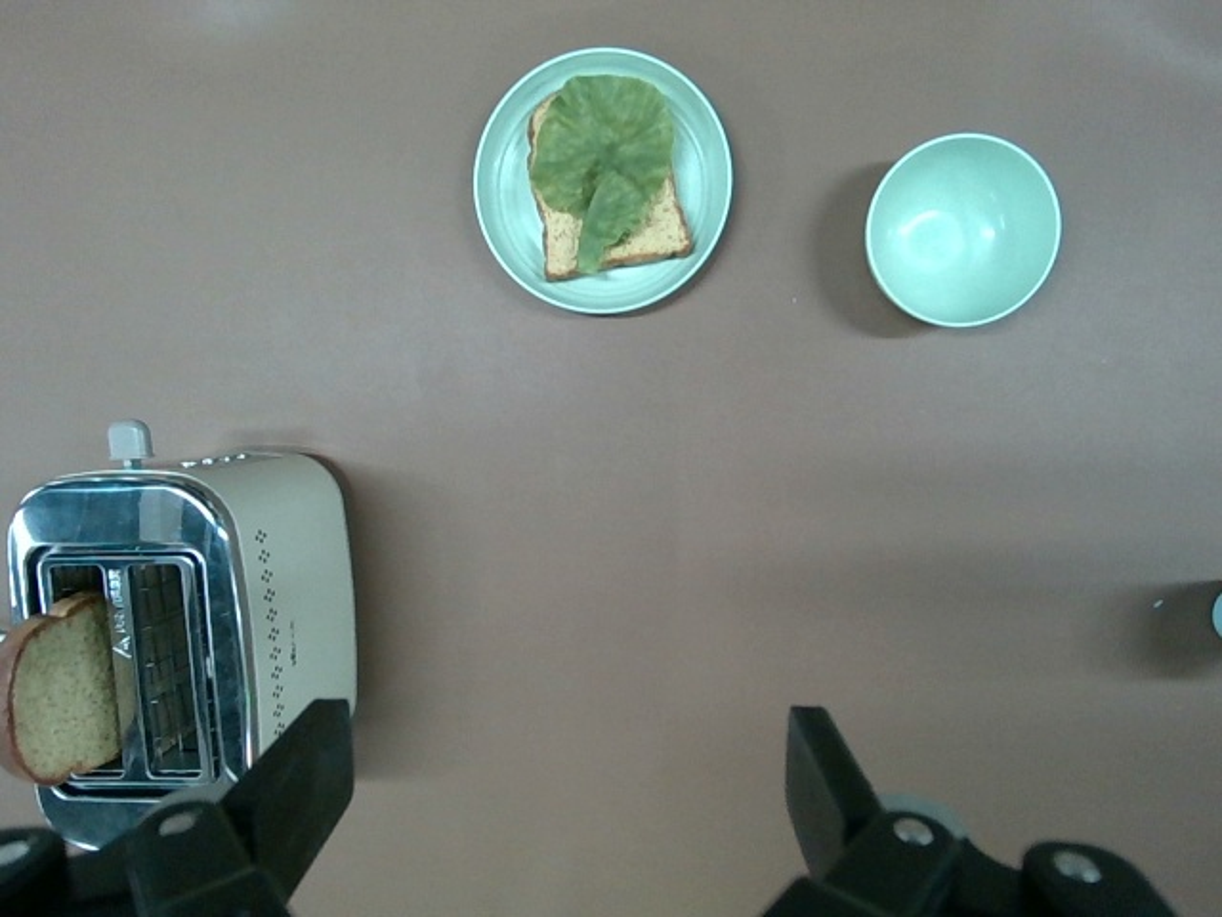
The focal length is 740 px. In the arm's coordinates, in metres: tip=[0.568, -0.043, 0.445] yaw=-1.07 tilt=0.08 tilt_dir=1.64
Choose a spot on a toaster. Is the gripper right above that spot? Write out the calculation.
Toaster: pixel (218, 562)
Where the gripper would land: (643, 510)
Gap right in the picture ≈ -0.255 m
Gap up in the picture ≈ -0.008 m
Picture right, in the arm's axes = (cos(yaw), sin(yaw)) = (cos(-1.07), sin(-1.07)) = (0.480, -0.877)
Picture up, in the arm's axes = (-sin(yaw), cos(yaw)) = (0.877, 0.480)
Move = gap right · picture right + gap up · picture up = -0.255 · (0.480, -0.877) + (-0.008) · (0.877, 0.480) = (-0.129, 0.220) m
Goal = tip + move = (0.568, -0.043) + (-0.129, 0.220) = (0.439, 0.177) m
Length of the move = √((-0.129)² + 0.220²) = 0.255 m
Lined up (within 0.02 m)? 0.255 ≥ 0.02, so no
